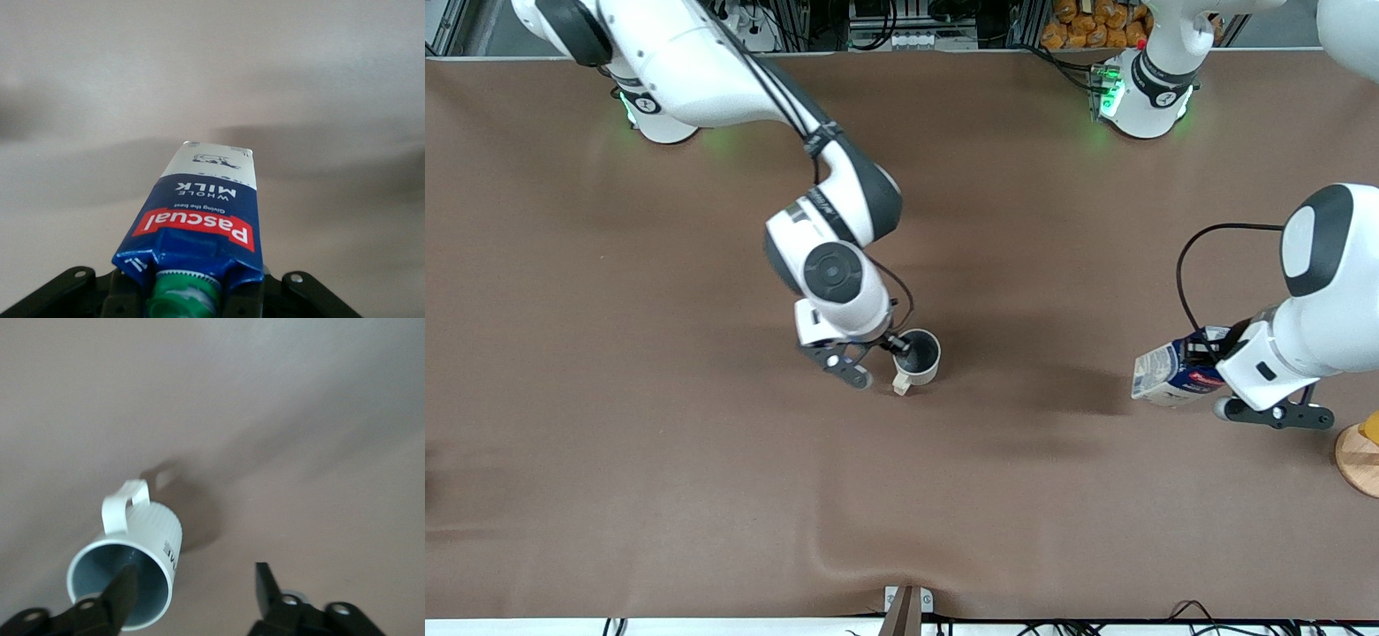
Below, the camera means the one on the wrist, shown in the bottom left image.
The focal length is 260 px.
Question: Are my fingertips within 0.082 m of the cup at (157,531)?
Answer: Yes.

